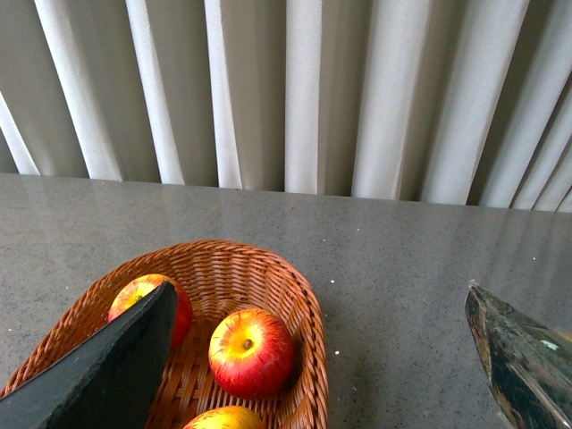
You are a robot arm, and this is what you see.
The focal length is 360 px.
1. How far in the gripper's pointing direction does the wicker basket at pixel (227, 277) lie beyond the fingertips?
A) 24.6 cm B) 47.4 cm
A
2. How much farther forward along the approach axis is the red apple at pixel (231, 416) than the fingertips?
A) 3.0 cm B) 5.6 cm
B
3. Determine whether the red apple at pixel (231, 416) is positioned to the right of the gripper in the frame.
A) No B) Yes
A
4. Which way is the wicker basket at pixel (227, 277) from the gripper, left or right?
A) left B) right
A
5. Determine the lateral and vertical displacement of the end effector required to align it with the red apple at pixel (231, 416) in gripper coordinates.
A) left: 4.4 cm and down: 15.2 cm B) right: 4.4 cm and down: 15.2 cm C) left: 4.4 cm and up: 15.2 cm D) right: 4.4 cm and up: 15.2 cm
A
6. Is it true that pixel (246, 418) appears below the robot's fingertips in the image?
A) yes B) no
A
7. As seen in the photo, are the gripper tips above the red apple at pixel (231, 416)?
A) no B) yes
B
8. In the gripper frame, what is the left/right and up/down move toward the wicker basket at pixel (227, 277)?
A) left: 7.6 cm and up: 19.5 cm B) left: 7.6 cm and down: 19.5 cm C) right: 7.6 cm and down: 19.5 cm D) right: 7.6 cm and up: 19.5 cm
B
